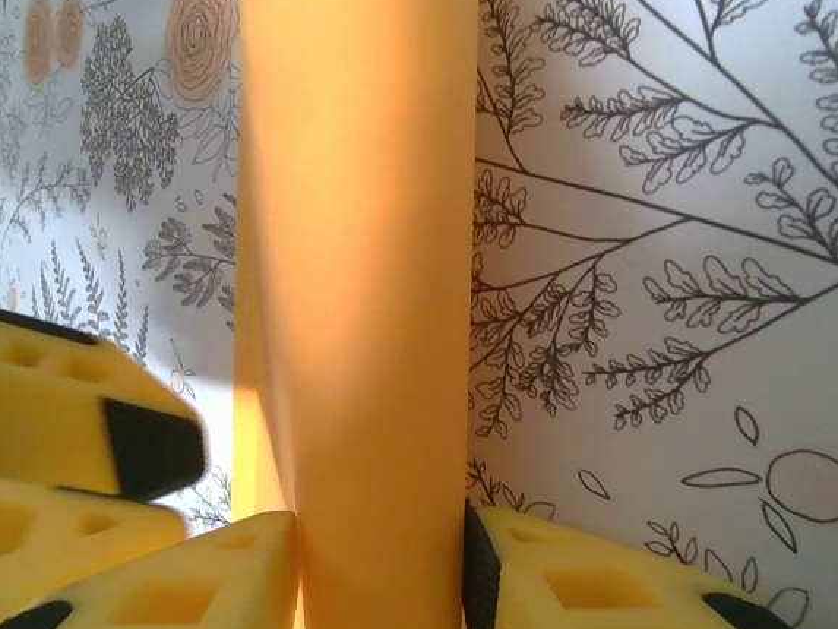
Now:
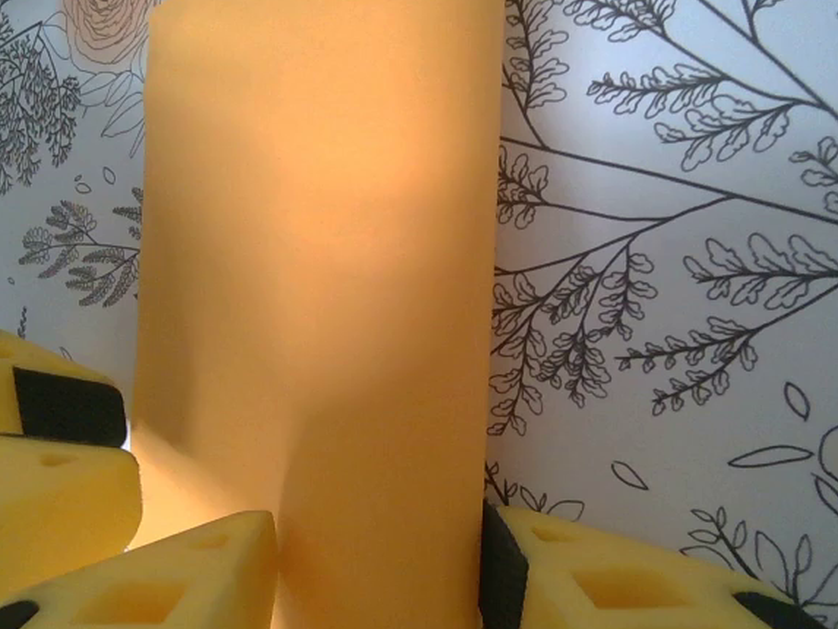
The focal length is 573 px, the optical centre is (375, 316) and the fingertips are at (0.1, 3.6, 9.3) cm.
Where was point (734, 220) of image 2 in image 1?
[691, 242]
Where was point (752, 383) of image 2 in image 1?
[705, 405]
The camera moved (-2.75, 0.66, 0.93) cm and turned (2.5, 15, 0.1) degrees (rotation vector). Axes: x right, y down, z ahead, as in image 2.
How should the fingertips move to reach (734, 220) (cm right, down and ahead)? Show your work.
Same point in image 1: (691, 242)
Lens distortion: small
Corrected for the turn = (691, 242) rotated by (-2.5, -15, -0.1) degrees = (516, 273)
Shift in x = 516 - 734 = -218 px
Pixels from centre = 516 - 375 = 141 px
Depth = (focal length * move right - pixels from centre * move ahead) / shift = (573 * (-2.75) - 141 * 0.93) / (-218) = (-1575.75 - 131.13) / (-218) = -1706.88 / (-218) = 7.8 cm
Right of the camera = (x - centre x) * depth / focal length = (734 - 375) * 7.8 / 573 = 4.9 cm
Down from the camera = (y - centre y) * depth / focal length = (220 - 316) * 7.8 / 573 = -1.3 cm
From the fingertips = (right, down, depth) - fingertips = (4.9, -1.3, 7.8) - (0.1, 3.6, 9.3) = (4.8, -4.9, -1.5) cm
Would the fingertips close on that exact spot? no
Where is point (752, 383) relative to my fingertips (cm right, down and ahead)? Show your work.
Same point in image 1: (705, 405)
Lens distortion: small
Corrected for the turn = (705, 405) rotated by (-2.5, -15, -0.1) degrees = (530, 420)
Shift in x = 530 - 752 = -222 px
Pixels from centre = 530 - 375 = 155 px
Depth = (focal length * move right - pixels from centre * move ahead) / shift = (573 * (-2.75) - 155 * 0.93) / (-222) = (-1575.75 - 144.15) / (-222) = -1719.9 / (-222) = 7.7 cm
Right of the camera = (x - centre x) * depth / focal length = (752 - 375) * 7.7 / 573 = 5.1 cm
Down from the camera = (y - centre y) * depth / focal length = (383 - 316) * 7.7 / 573 = 0.9 cm
From the fingertips = (right, down, depth) - fingertips = (5.1, 0.9, 7.7) - (0.1, 3.6, 9.3) = (5.0, -2.7, -1.6) cm
Would the fingertips close on that exact spot? no
